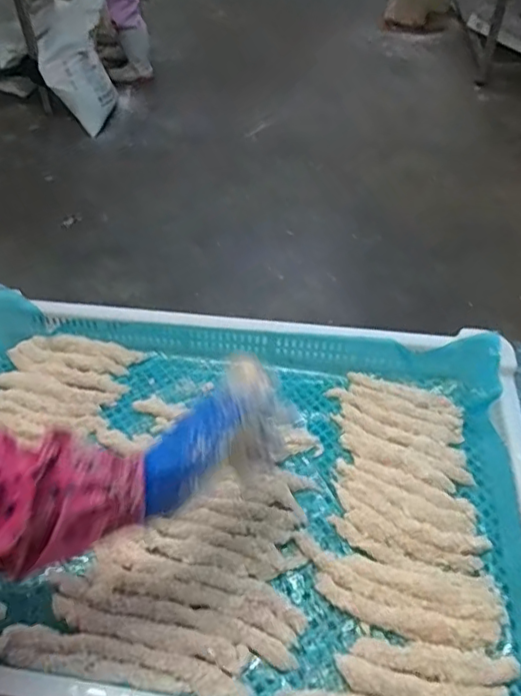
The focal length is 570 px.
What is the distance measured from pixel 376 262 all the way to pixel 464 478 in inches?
68.92

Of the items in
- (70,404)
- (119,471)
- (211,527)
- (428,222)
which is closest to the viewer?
(119,471)

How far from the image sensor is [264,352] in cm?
65.3

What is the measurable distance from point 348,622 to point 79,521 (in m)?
0.239

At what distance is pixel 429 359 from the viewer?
63.4 cm

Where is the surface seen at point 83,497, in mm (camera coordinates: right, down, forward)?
(-113, 95, 357)

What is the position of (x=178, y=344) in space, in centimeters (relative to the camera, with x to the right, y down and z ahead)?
(-9.7, -0.2, 66.7)

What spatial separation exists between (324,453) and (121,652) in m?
0.256

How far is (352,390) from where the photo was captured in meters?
0.622

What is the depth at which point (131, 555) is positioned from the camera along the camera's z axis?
48.7 centimetres

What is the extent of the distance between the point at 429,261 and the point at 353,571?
6.199 feet

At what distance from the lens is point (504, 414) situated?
56.3 cm

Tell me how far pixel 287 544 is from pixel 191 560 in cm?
8.5

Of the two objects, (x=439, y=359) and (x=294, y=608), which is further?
(x=439, y=359)

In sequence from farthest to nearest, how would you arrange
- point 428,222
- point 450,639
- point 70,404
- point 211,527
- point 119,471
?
1. point 428,222
2. point 70,404
3. point 211,527
4. point 450,639
5. point 119,471

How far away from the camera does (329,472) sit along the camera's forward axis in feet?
1.840

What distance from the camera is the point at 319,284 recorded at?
7.310 ft

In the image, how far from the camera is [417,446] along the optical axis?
22.53 inches

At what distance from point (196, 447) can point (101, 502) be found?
72 mm

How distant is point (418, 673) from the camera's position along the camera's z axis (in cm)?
43.5

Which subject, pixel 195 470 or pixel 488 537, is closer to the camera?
pixel 195 470

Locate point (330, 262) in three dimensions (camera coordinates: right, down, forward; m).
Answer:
(0.269, -0.331, 2.287)
